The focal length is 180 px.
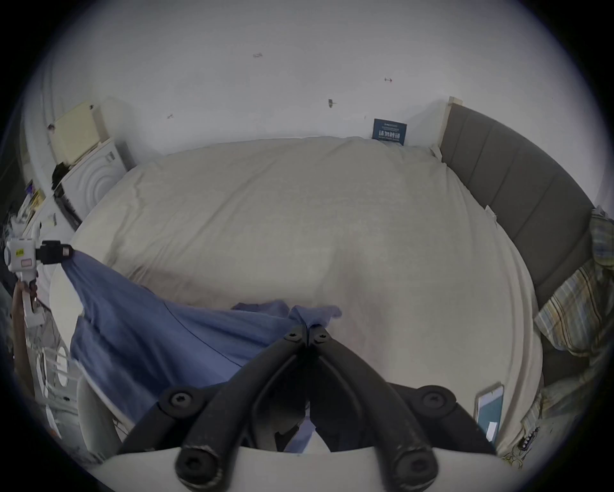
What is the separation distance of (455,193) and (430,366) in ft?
1.705

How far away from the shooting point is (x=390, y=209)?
39.9cm

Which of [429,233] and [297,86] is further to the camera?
[297,86]

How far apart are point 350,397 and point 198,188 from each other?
0.634 m

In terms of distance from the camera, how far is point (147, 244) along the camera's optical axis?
0.357 m

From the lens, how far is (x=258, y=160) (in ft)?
1.987

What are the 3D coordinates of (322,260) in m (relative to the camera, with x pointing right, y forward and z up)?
(0.027, 0.320, -0.024)

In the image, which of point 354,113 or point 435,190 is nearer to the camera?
point 435,190

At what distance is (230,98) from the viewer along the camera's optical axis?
68.6 cm

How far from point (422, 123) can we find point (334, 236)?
0.872 meters

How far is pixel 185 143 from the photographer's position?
87.7 cm

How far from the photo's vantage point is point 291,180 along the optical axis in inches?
19.55

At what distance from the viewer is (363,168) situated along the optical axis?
540mm

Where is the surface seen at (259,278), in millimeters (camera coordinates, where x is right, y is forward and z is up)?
(-82, 301, -55)

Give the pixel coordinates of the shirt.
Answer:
(150, 330)

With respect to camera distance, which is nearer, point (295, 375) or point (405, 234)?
point (295, 375)

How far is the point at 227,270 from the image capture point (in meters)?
0.312

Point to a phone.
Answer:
(488, 412)

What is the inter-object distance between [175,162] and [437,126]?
138.8cm
